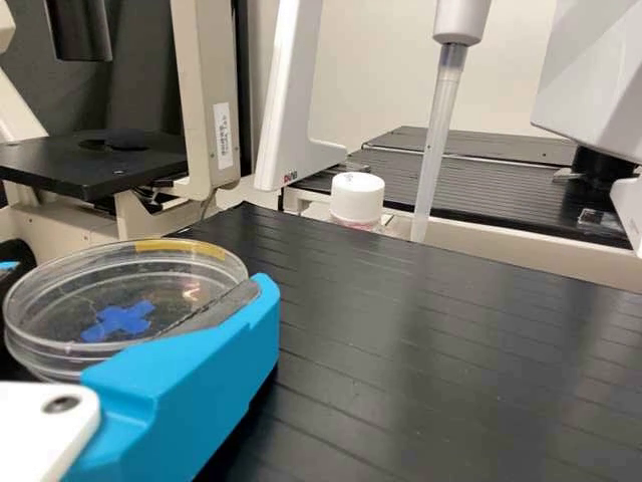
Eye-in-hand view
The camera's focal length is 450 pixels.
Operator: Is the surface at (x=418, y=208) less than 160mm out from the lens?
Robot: no
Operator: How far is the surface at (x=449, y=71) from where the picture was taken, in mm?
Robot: 322
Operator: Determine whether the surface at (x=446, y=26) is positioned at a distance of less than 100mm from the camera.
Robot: no
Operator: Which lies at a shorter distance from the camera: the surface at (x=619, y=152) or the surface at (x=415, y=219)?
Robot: surface at (x=415, y=219)
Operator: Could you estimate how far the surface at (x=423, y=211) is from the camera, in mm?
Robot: 352
